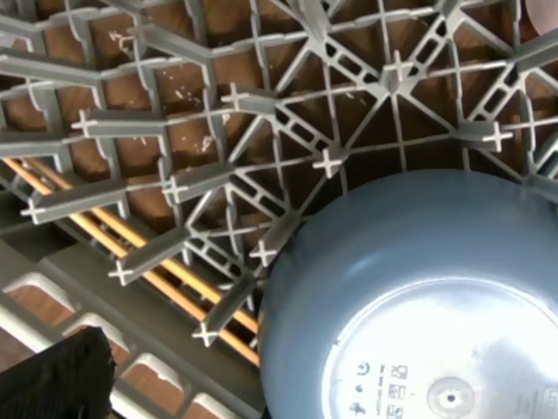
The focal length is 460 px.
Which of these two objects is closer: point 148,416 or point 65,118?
point 148,416

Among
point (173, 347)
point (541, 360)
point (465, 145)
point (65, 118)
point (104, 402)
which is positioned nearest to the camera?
point (104, 402)

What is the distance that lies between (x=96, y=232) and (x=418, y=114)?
21.9 cm

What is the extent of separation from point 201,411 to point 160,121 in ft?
0.589

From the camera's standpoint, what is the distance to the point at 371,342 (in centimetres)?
20.0

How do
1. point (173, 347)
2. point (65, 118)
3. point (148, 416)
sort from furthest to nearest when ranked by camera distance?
point (65, 118)
point (173, 347)
point (148, 416)

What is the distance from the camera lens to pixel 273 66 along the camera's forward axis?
0.932 ft

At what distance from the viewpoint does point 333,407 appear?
0.689 feet

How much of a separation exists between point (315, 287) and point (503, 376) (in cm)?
9.4

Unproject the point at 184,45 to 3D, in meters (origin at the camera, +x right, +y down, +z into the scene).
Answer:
(-0.050, -0.089, 0.251)

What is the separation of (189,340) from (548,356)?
0.679ft

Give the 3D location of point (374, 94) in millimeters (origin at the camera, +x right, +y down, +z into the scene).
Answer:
(58, -69, 270)

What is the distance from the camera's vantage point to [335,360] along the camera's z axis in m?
0.205

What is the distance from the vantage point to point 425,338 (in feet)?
0.645

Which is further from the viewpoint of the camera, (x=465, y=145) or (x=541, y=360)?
(x=465, y=145)

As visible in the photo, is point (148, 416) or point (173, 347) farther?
point (173, 347)

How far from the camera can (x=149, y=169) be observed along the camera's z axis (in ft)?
1.046

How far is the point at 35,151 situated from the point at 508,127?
0.290m

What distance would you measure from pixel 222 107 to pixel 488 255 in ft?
0.609

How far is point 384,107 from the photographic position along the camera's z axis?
27.3cm

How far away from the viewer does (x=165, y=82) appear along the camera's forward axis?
0.303 meters

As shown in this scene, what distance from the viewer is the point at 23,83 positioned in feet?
1.056

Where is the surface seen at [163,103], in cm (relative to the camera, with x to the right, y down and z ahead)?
(-7.4, -7.0, 30.7)
